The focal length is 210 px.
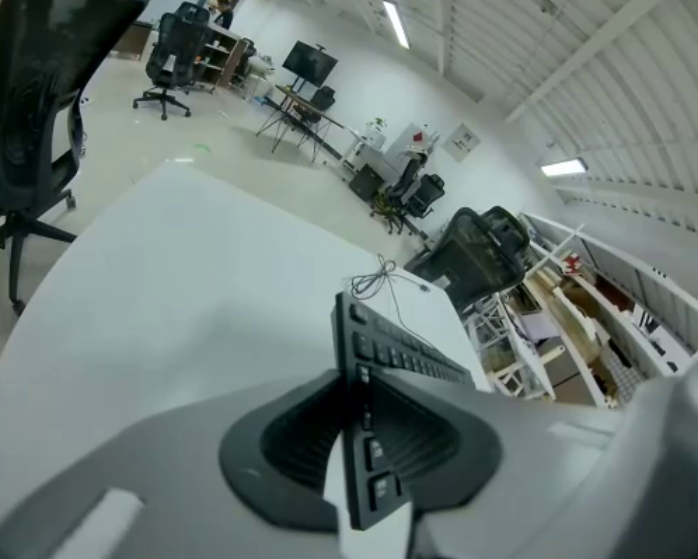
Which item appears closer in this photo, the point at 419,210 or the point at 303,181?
the point at 303,181

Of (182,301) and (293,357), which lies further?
(293,357)

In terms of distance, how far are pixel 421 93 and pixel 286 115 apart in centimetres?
270.3

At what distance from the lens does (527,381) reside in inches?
49.10

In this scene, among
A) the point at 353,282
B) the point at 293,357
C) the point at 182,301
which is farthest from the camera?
the point at 353,282

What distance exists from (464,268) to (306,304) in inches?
42.83

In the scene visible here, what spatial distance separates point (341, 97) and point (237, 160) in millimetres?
3137

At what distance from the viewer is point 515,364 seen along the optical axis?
1013 mm

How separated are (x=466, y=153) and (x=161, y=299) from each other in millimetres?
4329

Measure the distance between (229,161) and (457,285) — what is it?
2.10 meters

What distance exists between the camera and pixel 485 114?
2.73 metres

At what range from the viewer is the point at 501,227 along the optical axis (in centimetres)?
91.7

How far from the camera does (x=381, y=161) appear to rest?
11.205 ft

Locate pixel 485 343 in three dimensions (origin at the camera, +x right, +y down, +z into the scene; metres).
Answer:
(1.477, 0.714, 2.045)

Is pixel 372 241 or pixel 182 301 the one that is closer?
pixel 182 301

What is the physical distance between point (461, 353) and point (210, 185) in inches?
25.12

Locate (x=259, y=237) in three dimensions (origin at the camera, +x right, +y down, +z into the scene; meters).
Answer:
(-0.133, -0.062, 0.299)

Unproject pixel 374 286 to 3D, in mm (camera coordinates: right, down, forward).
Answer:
(51, 14, 417)

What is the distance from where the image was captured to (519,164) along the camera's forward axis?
286.8 centimetres

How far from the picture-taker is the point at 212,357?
0.17 m

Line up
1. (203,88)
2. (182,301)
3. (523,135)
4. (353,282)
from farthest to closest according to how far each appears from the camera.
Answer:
1. (523,135)
2. (203,88)
3. (353,282)
4. (182,301)

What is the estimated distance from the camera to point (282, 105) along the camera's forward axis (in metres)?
3.71

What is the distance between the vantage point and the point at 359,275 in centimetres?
40.3
